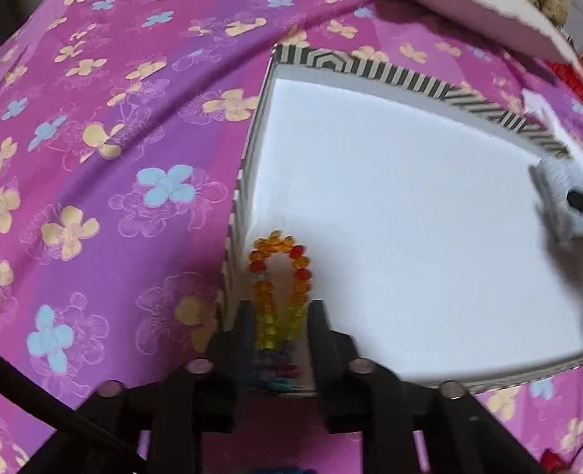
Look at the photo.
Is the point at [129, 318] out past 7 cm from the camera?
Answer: Yes
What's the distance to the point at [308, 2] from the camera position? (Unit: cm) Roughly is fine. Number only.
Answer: 31
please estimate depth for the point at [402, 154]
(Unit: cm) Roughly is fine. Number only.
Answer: 21
